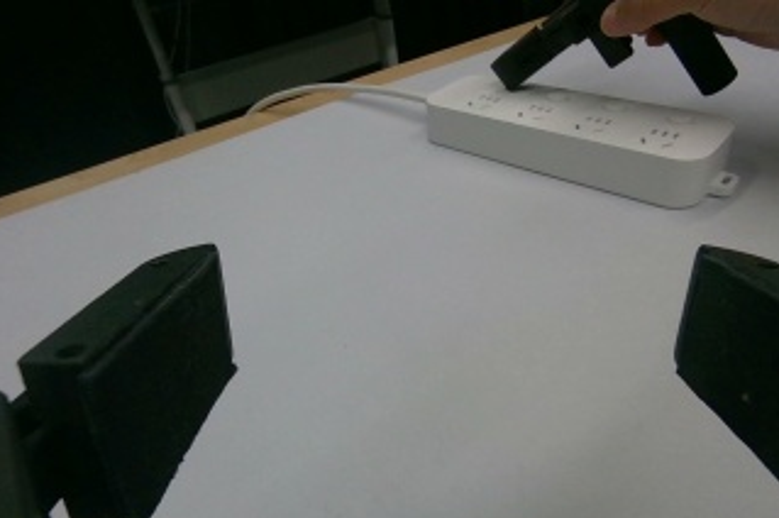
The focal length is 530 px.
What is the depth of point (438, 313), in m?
0.264
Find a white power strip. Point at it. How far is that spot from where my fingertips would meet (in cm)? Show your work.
Where the fingertips would meet: at (462, 302), depth ~ 11.2 cm
White power strip: at (636, 150), depth ~ 30.3 cm
Ahead = object depth - fingertip depth = 30.3 - 11.2 = 19.1 cm
Right of the fingertips ~ 11.7 cm
Down from the fingertips ~ -8.4 cm
Straight-line distance = sqrt(ahead**2 + right**2 + down**2) = sqrt(19.1**2 + 11.7**2 + (-8.4)**2) = 23.9 cm
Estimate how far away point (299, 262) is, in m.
0.309
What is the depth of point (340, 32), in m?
1.468
